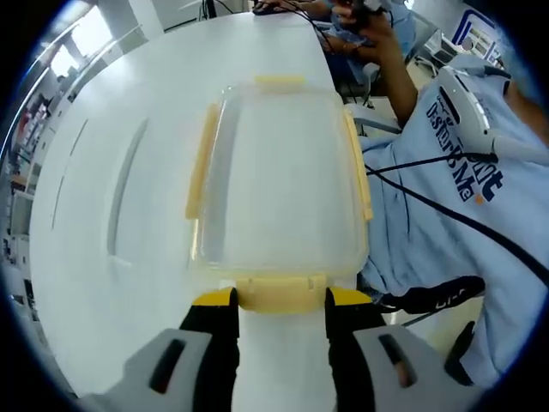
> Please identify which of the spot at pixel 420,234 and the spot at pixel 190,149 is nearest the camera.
The spot at pixel 190,149
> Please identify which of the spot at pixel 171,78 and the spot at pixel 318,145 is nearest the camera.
The spot at pixel 318,145
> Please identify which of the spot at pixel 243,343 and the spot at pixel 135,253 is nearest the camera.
The spot at pixel 243,343
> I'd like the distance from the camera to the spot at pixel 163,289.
12.8 centimetres
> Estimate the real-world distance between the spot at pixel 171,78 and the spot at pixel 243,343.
37.7 centimetres
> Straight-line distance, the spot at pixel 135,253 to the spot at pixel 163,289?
4.9 centimetres
